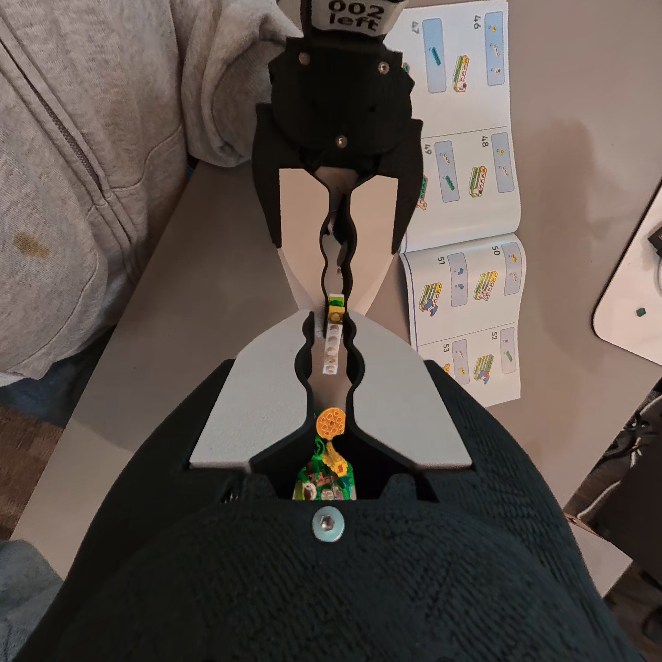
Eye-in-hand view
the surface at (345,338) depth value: 12.1cm.
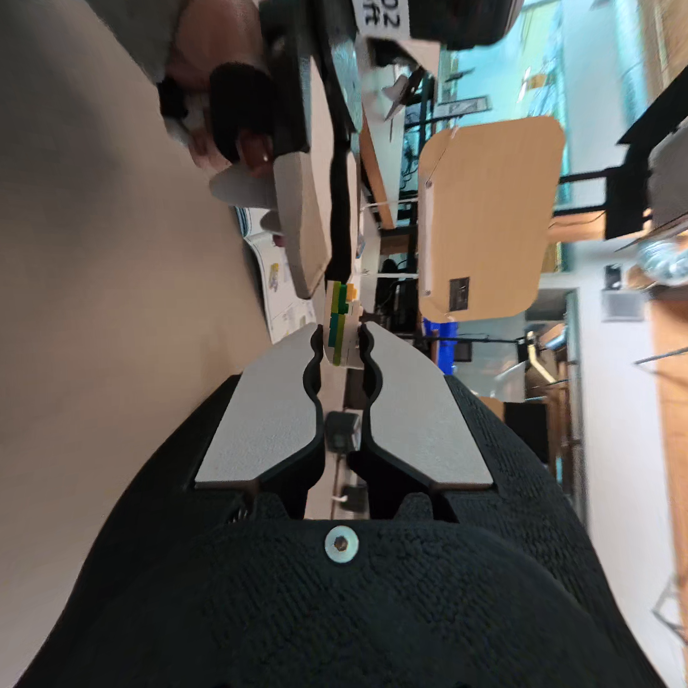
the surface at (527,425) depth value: 150.2cm.
